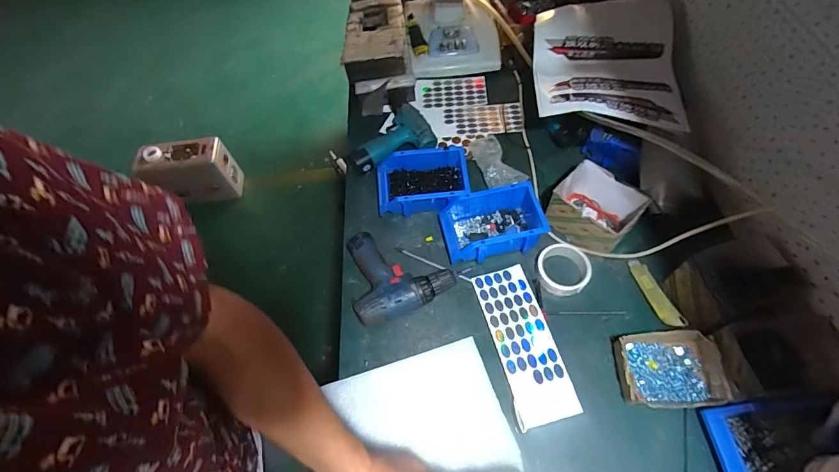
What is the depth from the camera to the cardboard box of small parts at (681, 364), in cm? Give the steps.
Edges: (616, 369), (724, 369)
Actual size across the view ≈ 16.6 cm
Size in pixels = 724 − 616 = 108 px
Focal length ≈ 400 px
Depth = focal length × actual size / size in pixels = 400 × 16.6 / 108 = 61.5 cm
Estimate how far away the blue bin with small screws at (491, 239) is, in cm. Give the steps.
Edges: (442, 235), (543, 210)
Actual size across the view ≈ 19.8 cm
Size in pixels = √((543 − 442)² + (235 − 210)²) = 104 px
Depth = focal length × actual size / size in pixels = 400 × 19.8 / 104 = 76.2 cm
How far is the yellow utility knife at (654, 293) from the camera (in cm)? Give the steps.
Edges: (629, 260), (678, 327)
Actual size across the view ≈ 14.4 cm
Size in pixels = √((678 − 629)² + (327 − 260)²) = 83 px
Depth = focal length × actual size / size in pixels = 400 × 14.4 / 83 = 69.4 cm
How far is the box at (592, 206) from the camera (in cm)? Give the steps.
Edges: (556, 186), (628, 232)
Actual size across the view ≈ 15.9 cm
Size in pixels = √((628 − 556)² + (232 − 186)²) = 85 px
Depth = focal length × actual size / size in pixels = 400 × 15.9 / 85 = 74.8 cm
